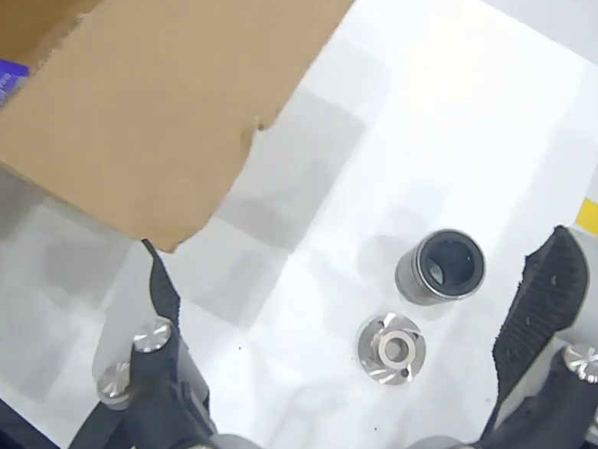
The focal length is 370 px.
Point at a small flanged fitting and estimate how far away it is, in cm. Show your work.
Location: (393, 349)
Endpoints: (365, 324), (416, 374)
Span in the image = sqrt((416 - 365)**2 + (374 - 324)**2) = 71 px
Actual span ~ 5.8 cm
Depth = focal length * actual span / span in the image = 370 * 5.8 / 71 = 30.2 cm
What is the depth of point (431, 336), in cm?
31.1
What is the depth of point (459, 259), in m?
0.277
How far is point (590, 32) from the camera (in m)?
1.291
